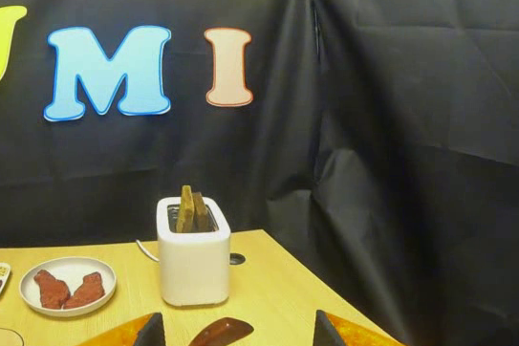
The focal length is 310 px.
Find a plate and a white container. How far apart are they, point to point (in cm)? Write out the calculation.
Plate: at (72, 267), depth ≈ 57.8 cm
White container: at (195, 267), depth ≈ 48.8 cm
Difference in the image plane ≈ 29.3 cm
Depth difference = 57.8 - 48.8 = 9.0 cm
Straight-line distance = √(difference in the image plane² + depth difference²) = √(29.3² + 9.0²) = 30.7 cm
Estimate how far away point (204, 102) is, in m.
0.943
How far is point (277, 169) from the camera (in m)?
1.085
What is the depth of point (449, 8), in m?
0.556
